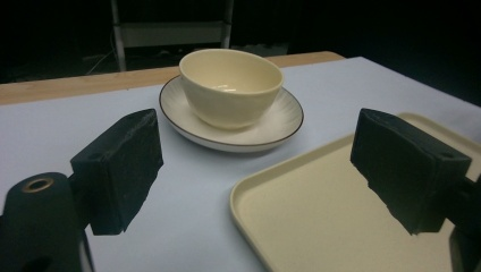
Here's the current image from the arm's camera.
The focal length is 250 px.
Q1. Quick check: how far is the saucer at (258,133) from the bowl at (230,79)? Measure in inches. Number only.
A1. 3.5

Q2. Give me the depth of the bowl. Measure in inches. Number only.
A2. 13.6

Q3. Estimate depth: the plate at (318,224). Measure in inches. Number only.
A3. 8.7

Q4. Does the bowl measure wider than 6 in across?
A4. nope

